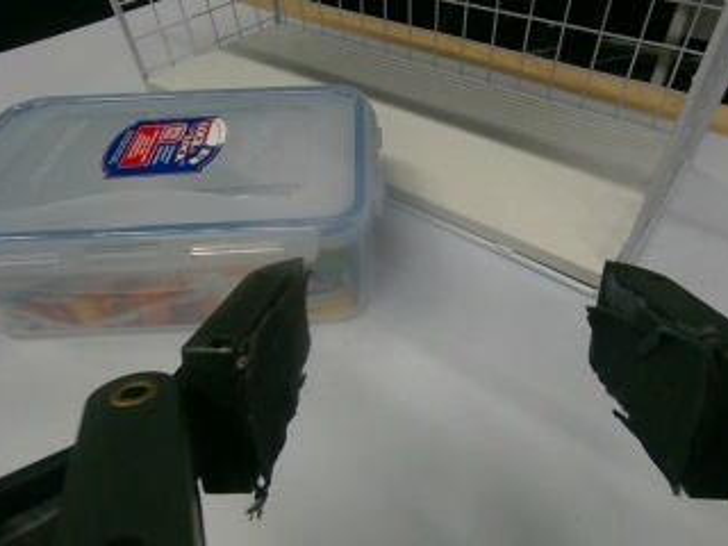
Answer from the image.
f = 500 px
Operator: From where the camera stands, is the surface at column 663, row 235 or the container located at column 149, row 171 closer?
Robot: the container located at column 149, row 171
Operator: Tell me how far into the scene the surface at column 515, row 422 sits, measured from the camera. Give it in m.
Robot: 0.20m
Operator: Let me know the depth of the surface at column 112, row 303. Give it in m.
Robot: 0.23m
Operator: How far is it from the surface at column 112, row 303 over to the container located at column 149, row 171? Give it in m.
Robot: 0.06m
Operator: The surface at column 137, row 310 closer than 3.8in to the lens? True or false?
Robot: false
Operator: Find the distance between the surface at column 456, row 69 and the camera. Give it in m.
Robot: 0.41m
